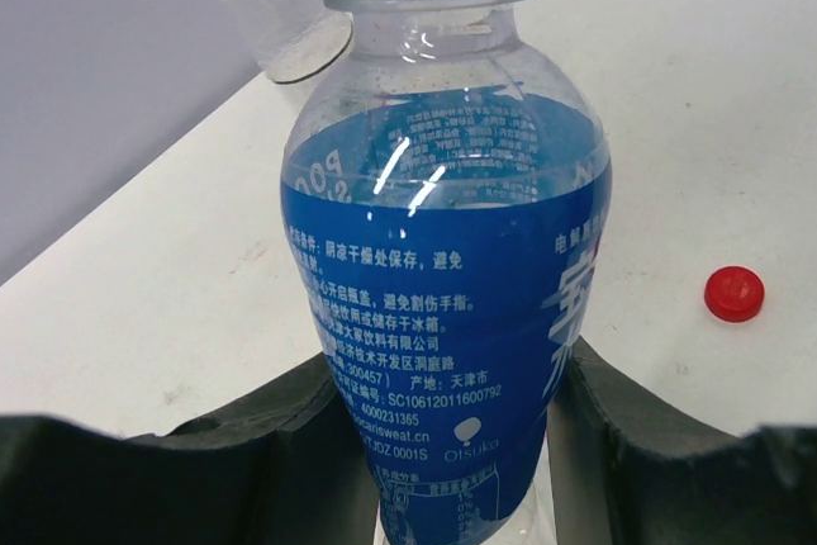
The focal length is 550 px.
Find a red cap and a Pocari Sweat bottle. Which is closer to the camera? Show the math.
Red cap: at (735, 287), depth: about 31.3 cm
Pocari Sweat bottle: at (449, 162), depth: about 7.3 cm
Depths: 7.3 < 31.3
Closer to the camera: Pocari Sweat bottle
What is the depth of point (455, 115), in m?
0.08
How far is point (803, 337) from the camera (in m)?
0.30
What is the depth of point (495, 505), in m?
0.10
